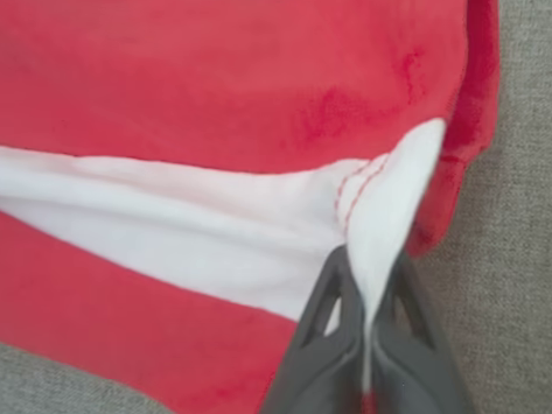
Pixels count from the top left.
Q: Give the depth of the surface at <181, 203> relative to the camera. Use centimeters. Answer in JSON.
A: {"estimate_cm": 14.3}
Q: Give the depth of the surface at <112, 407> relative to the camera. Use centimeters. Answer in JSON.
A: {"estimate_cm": 15.7}
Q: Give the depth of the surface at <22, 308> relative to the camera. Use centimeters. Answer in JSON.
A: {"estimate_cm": 16.4}
